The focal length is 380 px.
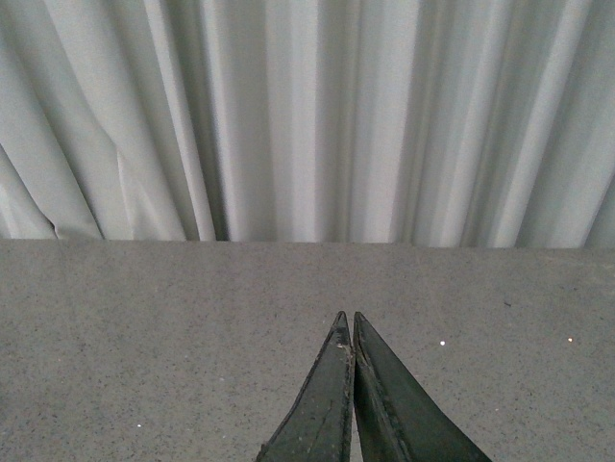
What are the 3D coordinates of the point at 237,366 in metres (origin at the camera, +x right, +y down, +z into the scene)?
(-0.082, 0.152, 0.444)

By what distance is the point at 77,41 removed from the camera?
0.50m

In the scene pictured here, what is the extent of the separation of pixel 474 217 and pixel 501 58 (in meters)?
0.27

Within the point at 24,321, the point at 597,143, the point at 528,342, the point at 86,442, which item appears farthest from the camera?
the point at 597,143

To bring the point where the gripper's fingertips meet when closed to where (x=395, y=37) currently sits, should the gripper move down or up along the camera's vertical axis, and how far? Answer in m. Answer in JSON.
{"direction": "up", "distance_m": 0.296}

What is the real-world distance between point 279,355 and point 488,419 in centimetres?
23.4

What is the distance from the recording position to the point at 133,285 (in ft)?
1.89

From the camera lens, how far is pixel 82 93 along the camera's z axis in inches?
22.40

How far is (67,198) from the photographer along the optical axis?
25.19 inches

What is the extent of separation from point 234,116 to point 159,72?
12.6 centimetres

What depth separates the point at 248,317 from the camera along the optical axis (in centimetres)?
51.6

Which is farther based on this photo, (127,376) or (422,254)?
(422,254)

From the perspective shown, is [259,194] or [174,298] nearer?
[174,298]

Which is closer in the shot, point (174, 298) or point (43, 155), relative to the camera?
point (174, 298)

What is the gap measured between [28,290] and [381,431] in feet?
2.17

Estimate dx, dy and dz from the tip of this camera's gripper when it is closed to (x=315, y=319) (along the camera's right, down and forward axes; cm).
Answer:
(0.2, 8.9, 41.1)

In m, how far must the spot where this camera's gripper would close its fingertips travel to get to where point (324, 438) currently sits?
0.04

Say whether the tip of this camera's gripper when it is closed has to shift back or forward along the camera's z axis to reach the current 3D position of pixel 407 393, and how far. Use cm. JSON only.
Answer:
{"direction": "back", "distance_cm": 3.0}

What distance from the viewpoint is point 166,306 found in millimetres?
534

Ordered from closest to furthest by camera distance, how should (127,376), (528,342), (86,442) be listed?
(86,442) → (127,376) → (528,342)

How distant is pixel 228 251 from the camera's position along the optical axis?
0.66 metres

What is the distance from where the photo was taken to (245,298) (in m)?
0.55

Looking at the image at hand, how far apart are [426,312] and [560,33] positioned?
0.41 m

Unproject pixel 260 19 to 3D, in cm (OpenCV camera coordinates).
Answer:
(-6.7, -30.8, 54.3)

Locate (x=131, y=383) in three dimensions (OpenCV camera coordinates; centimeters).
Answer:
(-19.7, 16.5, 42.4)

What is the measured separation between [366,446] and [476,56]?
584 millimetres

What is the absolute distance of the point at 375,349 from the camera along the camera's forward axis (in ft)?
0.27
